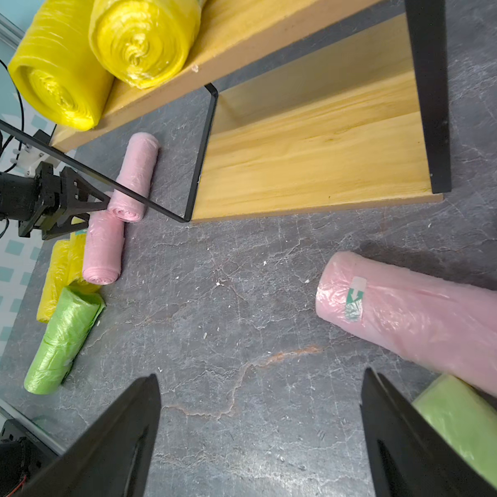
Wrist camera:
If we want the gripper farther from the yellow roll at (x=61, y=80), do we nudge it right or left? right
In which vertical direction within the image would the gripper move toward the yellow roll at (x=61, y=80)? up
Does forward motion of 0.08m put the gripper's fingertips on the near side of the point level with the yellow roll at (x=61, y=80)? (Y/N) Y
